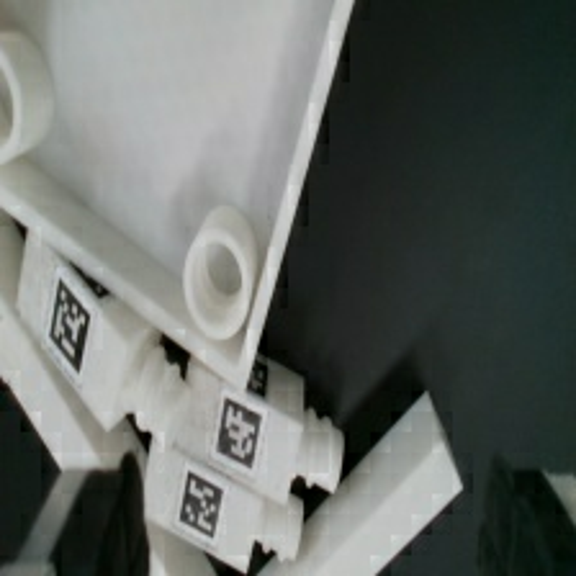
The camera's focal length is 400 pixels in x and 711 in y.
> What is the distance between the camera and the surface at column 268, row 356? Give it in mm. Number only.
238
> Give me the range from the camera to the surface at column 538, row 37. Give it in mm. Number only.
197
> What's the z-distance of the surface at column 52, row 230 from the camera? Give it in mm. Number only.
196
